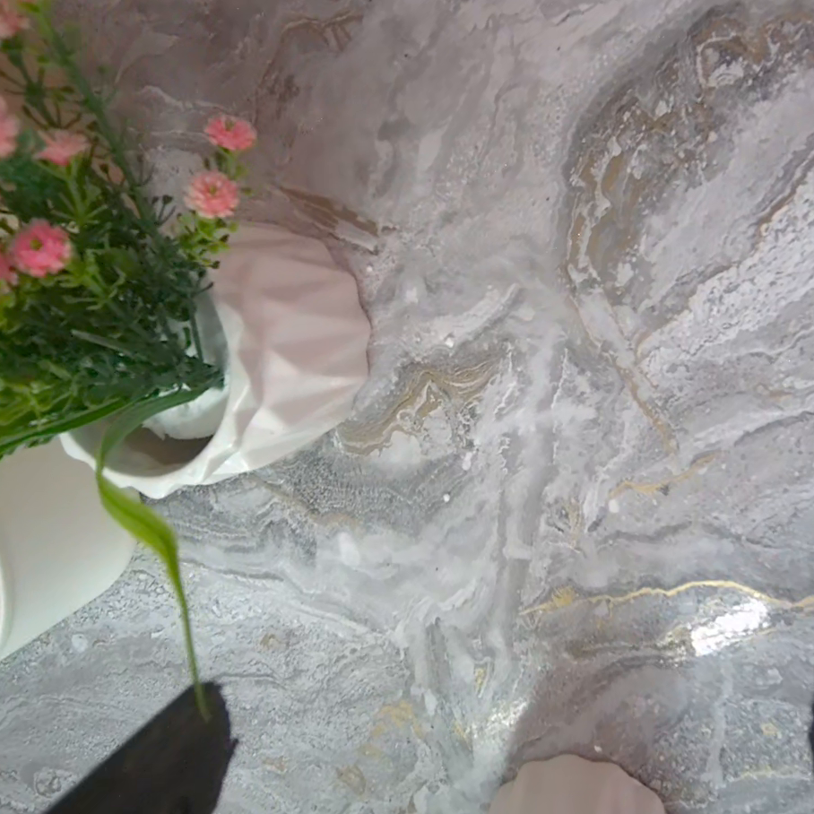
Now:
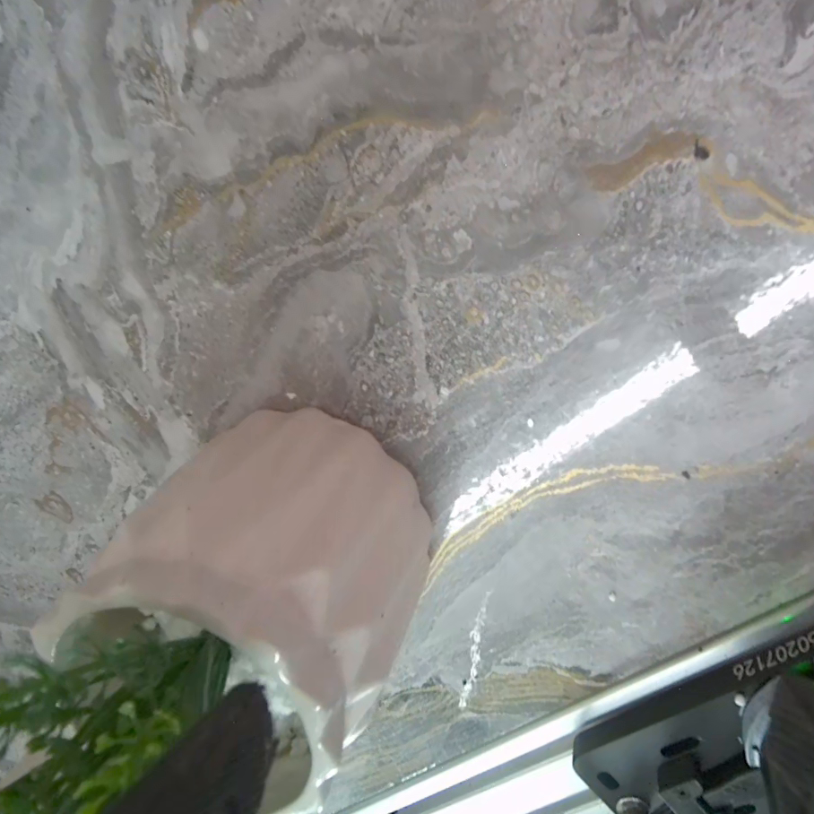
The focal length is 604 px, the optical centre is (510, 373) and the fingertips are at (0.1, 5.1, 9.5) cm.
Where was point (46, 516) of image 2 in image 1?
[340, 784]
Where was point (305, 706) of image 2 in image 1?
out of view
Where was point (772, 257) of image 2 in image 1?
out of view
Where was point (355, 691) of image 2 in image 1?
out of view
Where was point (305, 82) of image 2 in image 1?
[682, 549]
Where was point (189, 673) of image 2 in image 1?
out of view
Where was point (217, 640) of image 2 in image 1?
out of view
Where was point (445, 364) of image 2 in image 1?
[736, 758]
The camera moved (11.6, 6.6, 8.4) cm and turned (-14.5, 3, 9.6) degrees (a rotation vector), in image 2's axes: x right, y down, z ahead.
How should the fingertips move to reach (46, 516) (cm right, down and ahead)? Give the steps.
Match in image 1: (340, 784)
Lens distortion: small
With the camera's turn undone = (340, 784) rotated by (14.5, -3, -9.6) degrees = (381, 615)
Disparity in x = 381 − 46 = 335 px
Pixels from centre = 381 − 510 = -129 px
Depth = (focal length × move right − pixels from centre × move ahead) / disparity = (604 × 11.6 − (-129) × 8.4) / 335 = (7006.4 − (-1083.6)) / 335 = 8090 / 335 = 24.1 cm
Right of the camera ≈ -18.6 cm
Down from the camera ≈ 5.4 cm
Offset = (right, down, depth) − fingertips = (-18.6, 5.4, 24.1) − (0.1, 5.1, 9.5) = (-18.7, 0.3, 14.6) cm
Between the fingers? no
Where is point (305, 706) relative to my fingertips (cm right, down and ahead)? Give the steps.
Match in image 1: out of view, so can't triangulate
Depth ≈ 14.4 cm
Right of the camera ≈ -4.9 cm
Down from the camera ≈ 7.4 cm
Offset = (right, down, depth) − fingertips = (-4.9, 7.4, 14.4) − (0.1, 5.1, 9.5) = (-5.0, 2.3, 4.9) cm
Between the fingers? no
